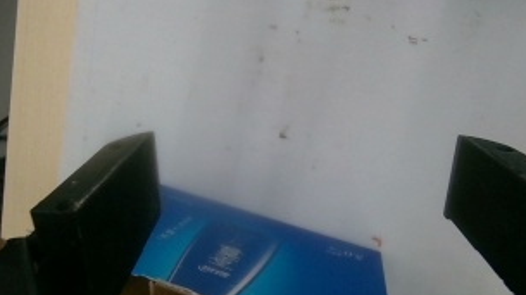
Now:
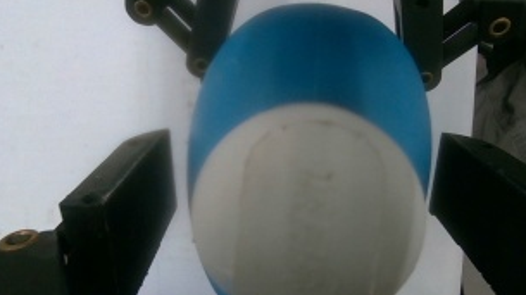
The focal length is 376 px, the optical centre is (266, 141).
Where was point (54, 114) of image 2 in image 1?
out of view
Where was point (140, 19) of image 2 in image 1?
moved
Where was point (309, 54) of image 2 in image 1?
out of view
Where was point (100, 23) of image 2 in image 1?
out of view
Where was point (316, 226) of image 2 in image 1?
out of view
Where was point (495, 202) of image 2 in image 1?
on the gripper
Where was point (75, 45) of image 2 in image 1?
out of view
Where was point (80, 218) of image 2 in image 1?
on the gripper
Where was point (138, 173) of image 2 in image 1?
on the gripper
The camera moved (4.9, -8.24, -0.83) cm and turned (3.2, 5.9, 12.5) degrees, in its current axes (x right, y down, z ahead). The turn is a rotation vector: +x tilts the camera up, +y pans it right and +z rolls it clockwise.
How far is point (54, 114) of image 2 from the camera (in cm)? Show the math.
In image 1: out of view, so can't triangulate
Estimated depth: about 37.1 cm
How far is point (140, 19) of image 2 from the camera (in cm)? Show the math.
In image 1: it moved, so can't triangulate
Estimated depth: about 8.6 cm
